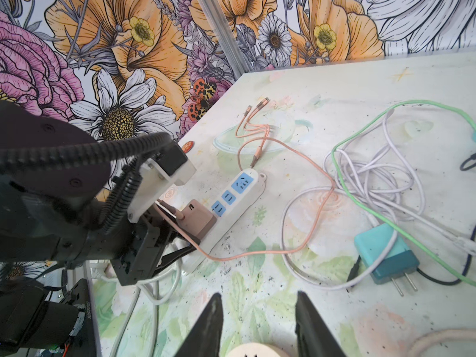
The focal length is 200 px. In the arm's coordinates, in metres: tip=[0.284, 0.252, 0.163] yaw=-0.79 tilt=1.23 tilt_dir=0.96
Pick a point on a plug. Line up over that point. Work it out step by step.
Plug: at (197, 222)
Going straight down, the gripper lands at: (326, 340)
Gap right in the picture ≈ -0.146 m
Gap up in the picture ≈ 0.137 m
Picture right, in the arm's axes = (cos(yaw), sin(yaw)) = (cos(-0.79), sin(-0.79)) = (0.704, -0.710)
Picture up, in the arm's axes = (-sin(yaw), cos(yaw)) = (0.710, 0.704)
Move = gap right · picture right + gap up · picture up = -0.146 · (0.704, -0.710) + 0.137 · (0.710, 0.704) = (-0.006, 0.200) m
Goal = tip + move = (0.284, 0.252) + (-0.006, 0.200) = (0.278, 0.452) m
Distance to move = √((-0.006)² + 0.200²) = 0.200 m
Lined up to begin with (within 0.02 m)? 0.200 ≥ 0.02, so no
